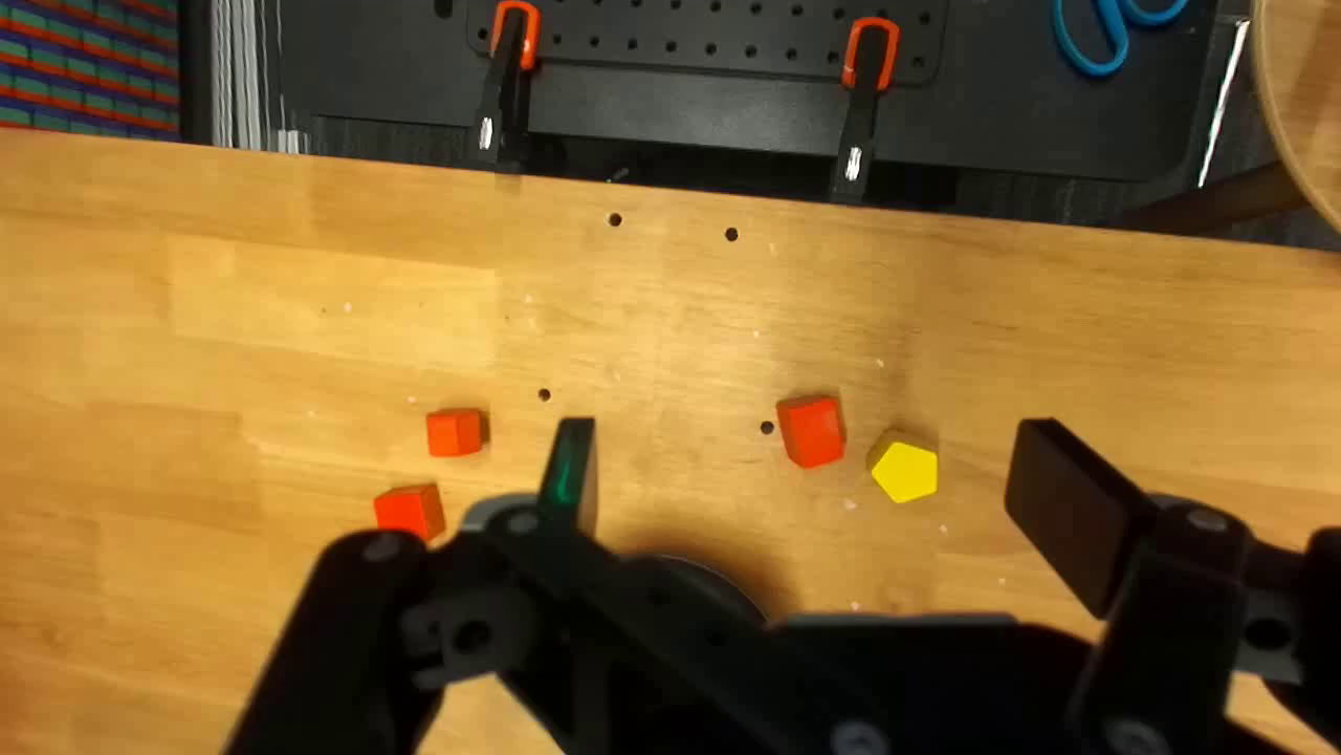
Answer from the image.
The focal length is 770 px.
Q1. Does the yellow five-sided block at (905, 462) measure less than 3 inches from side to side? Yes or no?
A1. Yes

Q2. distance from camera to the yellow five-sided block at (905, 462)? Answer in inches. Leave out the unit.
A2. 18.8

